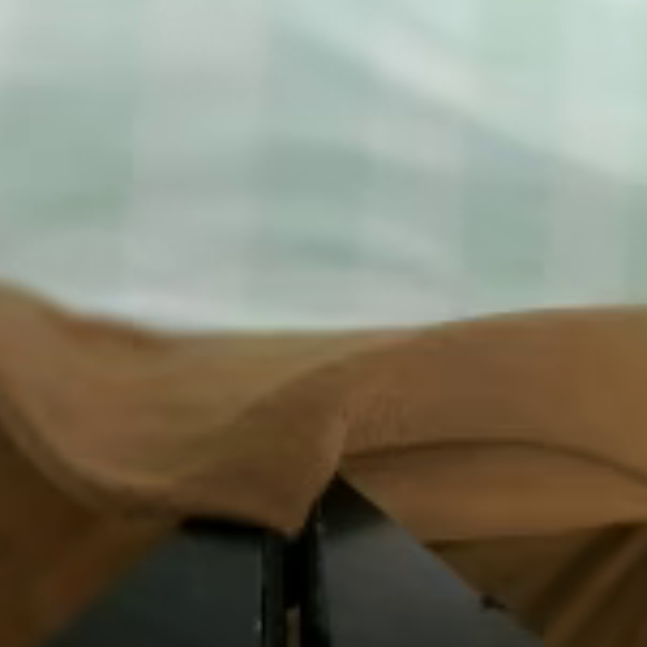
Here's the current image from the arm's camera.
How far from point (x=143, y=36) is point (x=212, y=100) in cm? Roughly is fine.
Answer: 3
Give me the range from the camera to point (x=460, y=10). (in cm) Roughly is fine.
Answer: 35
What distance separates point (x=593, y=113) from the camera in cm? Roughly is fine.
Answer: 38
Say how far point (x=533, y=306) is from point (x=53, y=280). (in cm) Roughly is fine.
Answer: 17
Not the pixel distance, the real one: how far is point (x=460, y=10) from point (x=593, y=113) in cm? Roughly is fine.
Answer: 7
